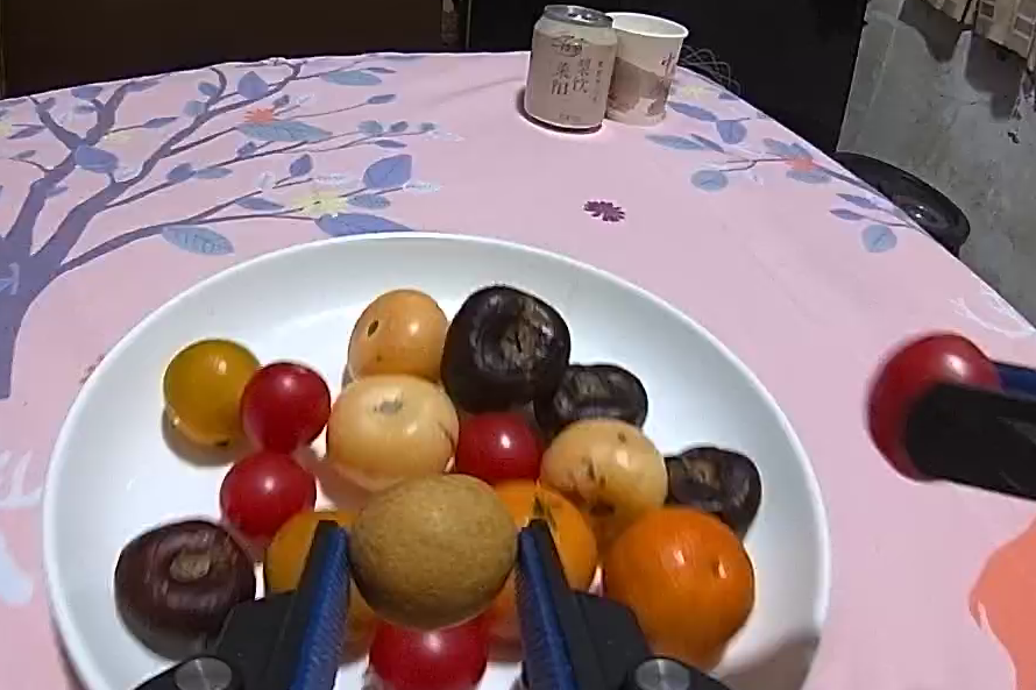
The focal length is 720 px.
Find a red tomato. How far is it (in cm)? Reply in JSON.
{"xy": [935, 360], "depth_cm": 11.4}
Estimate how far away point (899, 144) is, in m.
1.41
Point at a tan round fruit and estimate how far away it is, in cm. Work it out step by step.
Pixel: (437, 543)
Endpoints: (354, 575), (514, 529)
Apparent size = sqrt((514 - 354)**2 + (575 - 529)**2) = 166 px
Physical size ~ 2.7 cm
Depth = focal length * physical size / apparent size = 720 * 2.7 / 166 = 11.7 cm
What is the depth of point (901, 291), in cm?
38.7
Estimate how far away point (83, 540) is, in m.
0.19
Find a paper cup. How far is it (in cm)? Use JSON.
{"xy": [644, 38], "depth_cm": 49.9}
